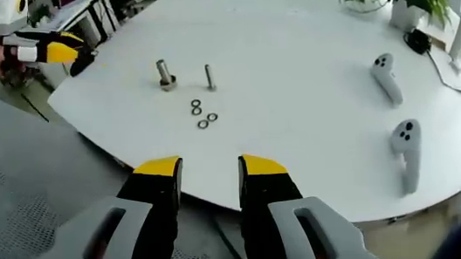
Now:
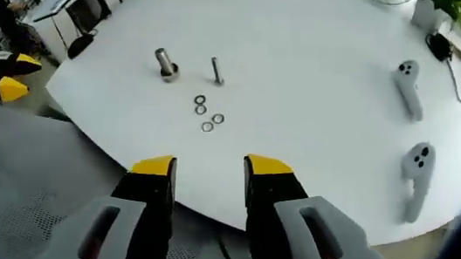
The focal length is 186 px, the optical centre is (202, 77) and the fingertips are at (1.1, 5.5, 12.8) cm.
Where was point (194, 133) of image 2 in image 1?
[191, 131]
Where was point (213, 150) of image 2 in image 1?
[209, 143]
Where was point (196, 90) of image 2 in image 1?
[192, 95]
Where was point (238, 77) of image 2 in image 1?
[229, 82]
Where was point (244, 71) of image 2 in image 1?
[234, 77]
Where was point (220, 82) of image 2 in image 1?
[213, 87]
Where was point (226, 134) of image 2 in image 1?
[220, 129]
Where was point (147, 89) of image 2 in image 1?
[148, 98]
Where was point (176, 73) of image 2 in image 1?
[174, 83]
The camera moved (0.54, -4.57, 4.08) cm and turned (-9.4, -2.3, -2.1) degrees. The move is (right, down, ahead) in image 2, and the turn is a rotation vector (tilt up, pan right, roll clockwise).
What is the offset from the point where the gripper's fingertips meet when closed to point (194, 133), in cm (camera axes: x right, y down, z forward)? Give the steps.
Match in image 1: (191, 131)
Lens distortion: small
With the camera's turn undone = (191, 131) rotated by (9.4, 2.3, 2.1) degrees = (197, 99)
Shift in y = 99 - 133 = -34 px
Pixels from centre = 99 - 77 = 22 px
Depth = (focal length * move down - pixels from centre * move ahead) / shift = (186 * (-4.57) - 22 * 4.08) / (-34) = (-850.02 - 89.76) / (-34) = -939.78 / (-34) = 27.6 cm
Right of the camera ≈ -1.2 cm
Down from the camera ≈ 8.7 cm
Offset = (right, down, depth) - fingertips = (-1.2, 8.7, 27.6) - (1.1, 5.5, 12.8) = (-2.3, 3.2, 14.8) cm
If I closed now, would that point be between the fingertips? no
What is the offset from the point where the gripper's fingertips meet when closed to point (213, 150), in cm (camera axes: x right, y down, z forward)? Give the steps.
Match in image 1: (209, 143)
Lens distortion: small
With the camera's turn undone = (209, 143) rotated by (9.4, 2.3, 2.1) degrees = (214, 111)
Shift in y = 111 - 150 = -39 px
Pixels from centre = 111 - 77 = 34 px
Depth = (focal length * move down - pixels from centre * move ahead) / shift = (186 * (-4.57) - 34 * 4.08) / (-39) = (-850.02 - 138.72) / (-39) = -988.74 / (-39) = 25.4 cm
Right of the camera ≈ 1.6 cm
Down from the camera ≈ 10.6 cm
Offset = (right, down, depth) - fingertips = (1.6, 10.6, 25.4) - (1.1, 5.5, 12.8) = (0.5, 5.1, 12.6) cm
If I closed now, would that point be between the fingertips? no
